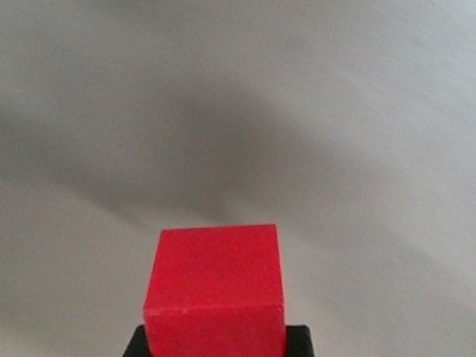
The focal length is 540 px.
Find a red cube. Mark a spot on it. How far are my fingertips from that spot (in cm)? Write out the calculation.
Where the fingertips would meet: at (222, 353), depth ≈ 16.4 cm
Red cube: at (213, 307), depth ≈ 12.8 cm
Forward = object depth - fingertip depth = 12.8 - 16.4 = -3.6 cm
Right of the fingertips ≈ 0.0 cm
Down from the fingertips ≈ -2.4 cm
Straight-line distance = sqrt(forward^2 + right^2 + down^2) = sqrt((-3.6)^2 + 0.0^2 + (-2.4)^2) = 4.3 cm
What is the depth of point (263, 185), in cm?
22.5
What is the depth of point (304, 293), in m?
0.241
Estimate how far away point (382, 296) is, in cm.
23.6
